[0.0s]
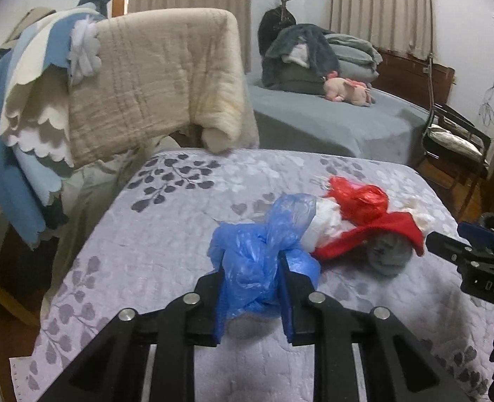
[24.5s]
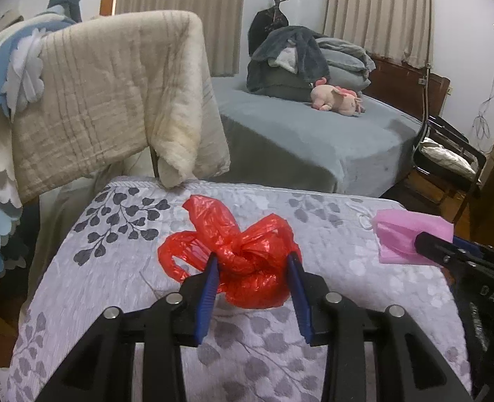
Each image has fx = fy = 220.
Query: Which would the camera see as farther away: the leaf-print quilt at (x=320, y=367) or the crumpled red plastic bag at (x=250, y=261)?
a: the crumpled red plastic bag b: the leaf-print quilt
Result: b
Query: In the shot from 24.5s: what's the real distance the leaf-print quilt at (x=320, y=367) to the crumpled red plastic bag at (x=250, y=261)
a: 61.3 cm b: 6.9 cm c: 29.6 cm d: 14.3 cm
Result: d
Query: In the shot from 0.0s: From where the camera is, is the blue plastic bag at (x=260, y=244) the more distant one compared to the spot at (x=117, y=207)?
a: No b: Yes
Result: a
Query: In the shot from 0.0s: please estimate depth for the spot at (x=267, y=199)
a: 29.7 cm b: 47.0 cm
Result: a
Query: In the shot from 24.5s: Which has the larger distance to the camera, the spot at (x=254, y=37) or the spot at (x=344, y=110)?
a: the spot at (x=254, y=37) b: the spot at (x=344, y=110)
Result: a
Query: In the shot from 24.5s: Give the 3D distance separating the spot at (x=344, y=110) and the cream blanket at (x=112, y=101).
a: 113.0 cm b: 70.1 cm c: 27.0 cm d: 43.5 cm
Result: a
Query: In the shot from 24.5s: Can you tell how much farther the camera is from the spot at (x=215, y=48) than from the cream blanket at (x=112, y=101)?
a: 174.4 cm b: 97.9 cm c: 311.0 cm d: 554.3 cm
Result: a
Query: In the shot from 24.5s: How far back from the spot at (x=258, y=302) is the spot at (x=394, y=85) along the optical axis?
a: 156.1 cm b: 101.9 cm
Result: a
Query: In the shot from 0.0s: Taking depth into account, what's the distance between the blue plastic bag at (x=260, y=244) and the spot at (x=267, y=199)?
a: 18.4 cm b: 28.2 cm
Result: a
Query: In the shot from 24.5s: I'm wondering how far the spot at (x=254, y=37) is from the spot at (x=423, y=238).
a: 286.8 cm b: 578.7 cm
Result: a
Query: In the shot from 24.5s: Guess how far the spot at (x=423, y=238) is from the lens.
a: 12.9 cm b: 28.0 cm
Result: a
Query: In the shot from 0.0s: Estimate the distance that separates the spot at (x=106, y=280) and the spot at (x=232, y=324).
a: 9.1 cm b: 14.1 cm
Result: b
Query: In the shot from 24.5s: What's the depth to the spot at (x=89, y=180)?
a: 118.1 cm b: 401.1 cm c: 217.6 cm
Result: a
